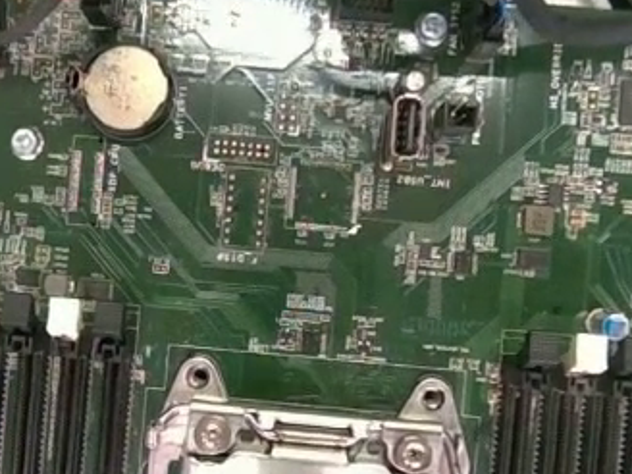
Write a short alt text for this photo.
Close-up of a green computer motherboard with electronic components and connectors.
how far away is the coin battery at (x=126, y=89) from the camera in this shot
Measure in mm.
176
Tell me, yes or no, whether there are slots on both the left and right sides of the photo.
Yes, there are dark slots at the lower left and the lower right.
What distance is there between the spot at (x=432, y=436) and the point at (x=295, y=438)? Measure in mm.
32
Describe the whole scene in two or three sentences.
A green circuit board fills the view, with a round coin battery at the upper left and a metal USB port near the upper middle. A silver metal CPU socket frame sits at the bottom center, with dark memory slots on either side of it. Bright light reflects off the board near the top.
